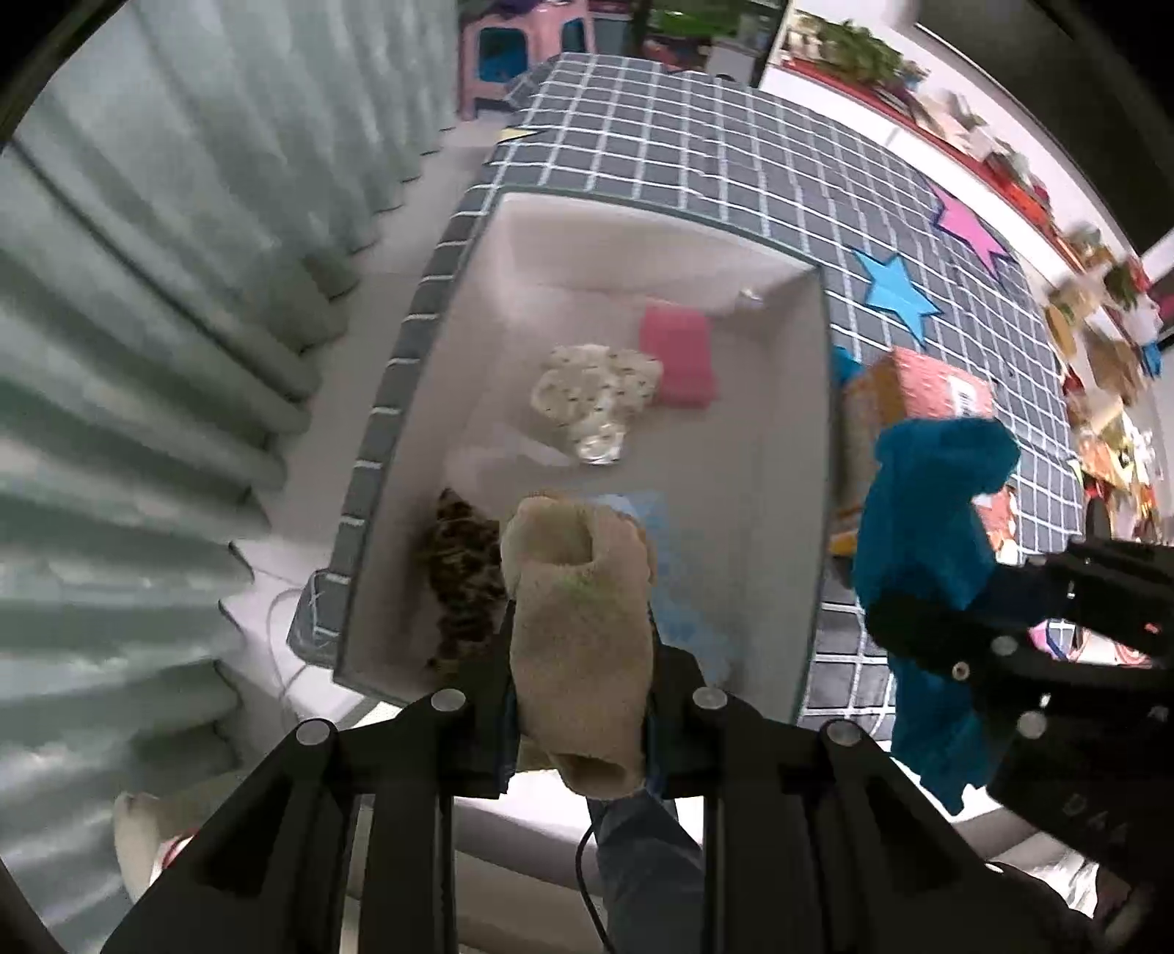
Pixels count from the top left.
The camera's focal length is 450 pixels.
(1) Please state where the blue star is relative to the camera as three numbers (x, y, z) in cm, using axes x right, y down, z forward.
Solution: (32.1, -21.1, 34.2)
